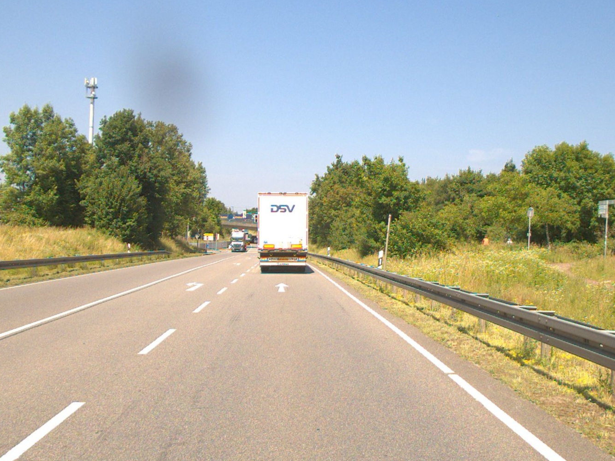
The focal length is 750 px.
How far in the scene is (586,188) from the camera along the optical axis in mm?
61988

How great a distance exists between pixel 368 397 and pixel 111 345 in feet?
16.2

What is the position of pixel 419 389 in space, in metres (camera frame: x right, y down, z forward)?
(1.17, 1.57, 7.71)

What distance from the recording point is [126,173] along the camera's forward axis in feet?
236

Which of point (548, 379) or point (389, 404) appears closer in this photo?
point (389, 404)

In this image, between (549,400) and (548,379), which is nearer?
(549,400)

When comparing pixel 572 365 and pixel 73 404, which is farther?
pixel 572 365

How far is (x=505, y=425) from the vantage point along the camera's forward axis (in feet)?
20.6

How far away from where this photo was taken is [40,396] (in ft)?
23.9

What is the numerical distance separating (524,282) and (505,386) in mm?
16419

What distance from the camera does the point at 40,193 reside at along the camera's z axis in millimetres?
77824

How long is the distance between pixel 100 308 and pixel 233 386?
9608mm

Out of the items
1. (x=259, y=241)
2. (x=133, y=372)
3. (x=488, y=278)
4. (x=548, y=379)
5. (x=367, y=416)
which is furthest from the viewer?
(x=259, y=241)

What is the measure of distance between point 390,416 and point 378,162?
50.4m

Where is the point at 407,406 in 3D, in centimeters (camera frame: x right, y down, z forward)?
(94, 157, 695)

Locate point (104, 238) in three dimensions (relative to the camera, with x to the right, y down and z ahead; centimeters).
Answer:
(-1712, 62, 6282)

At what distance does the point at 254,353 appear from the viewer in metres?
10.2

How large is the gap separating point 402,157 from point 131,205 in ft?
85.0

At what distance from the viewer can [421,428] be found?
6176 millimetres

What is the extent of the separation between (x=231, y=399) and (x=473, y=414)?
90.9 inches

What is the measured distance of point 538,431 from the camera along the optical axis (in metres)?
6.06

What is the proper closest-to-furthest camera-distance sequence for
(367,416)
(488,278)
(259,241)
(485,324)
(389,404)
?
(367,416), (389,404), (485,324), (488,278), (259,241)

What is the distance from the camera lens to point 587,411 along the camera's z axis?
6.65 meters
